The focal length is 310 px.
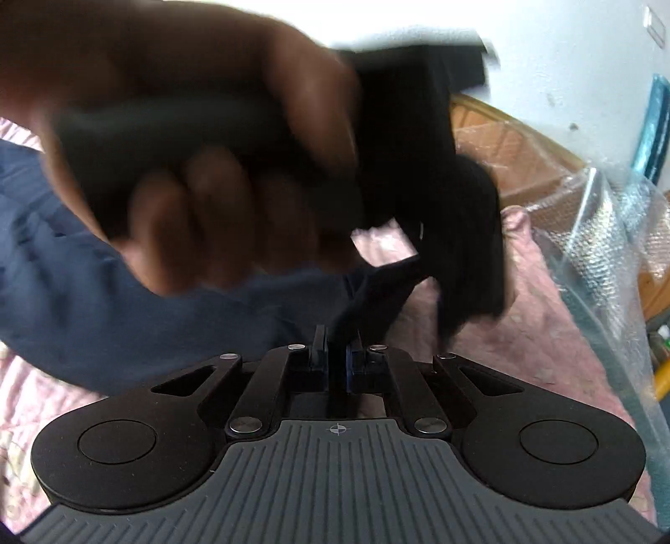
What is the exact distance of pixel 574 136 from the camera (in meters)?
0.469

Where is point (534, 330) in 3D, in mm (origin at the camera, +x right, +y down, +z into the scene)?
(263, 80, 361)

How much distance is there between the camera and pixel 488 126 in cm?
47.0

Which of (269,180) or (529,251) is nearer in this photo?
(269,180)

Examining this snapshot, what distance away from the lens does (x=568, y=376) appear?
302mm

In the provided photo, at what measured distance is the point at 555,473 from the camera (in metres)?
0.038

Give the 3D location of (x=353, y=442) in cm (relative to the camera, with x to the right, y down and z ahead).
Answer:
(0.2, 3.3, 5.3)

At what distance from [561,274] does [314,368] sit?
59.3cm

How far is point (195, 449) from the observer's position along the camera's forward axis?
0.048 metres

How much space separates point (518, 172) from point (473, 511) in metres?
0.610

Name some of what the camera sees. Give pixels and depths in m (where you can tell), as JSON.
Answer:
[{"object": "wooden headboard", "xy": [503, 126], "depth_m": 0.468}, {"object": "navy garment", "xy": [105, 268]}]

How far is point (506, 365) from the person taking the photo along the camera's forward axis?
29.8 cm

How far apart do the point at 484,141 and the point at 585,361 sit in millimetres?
404

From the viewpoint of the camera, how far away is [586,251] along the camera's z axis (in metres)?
0.495

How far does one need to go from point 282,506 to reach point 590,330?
1.879 feet

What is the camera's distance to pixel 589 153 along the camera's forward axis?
1.580ft

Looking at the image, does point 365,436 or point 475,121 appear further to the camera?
point 475,121

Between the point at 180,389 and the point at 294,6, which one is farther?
the point at 294,6
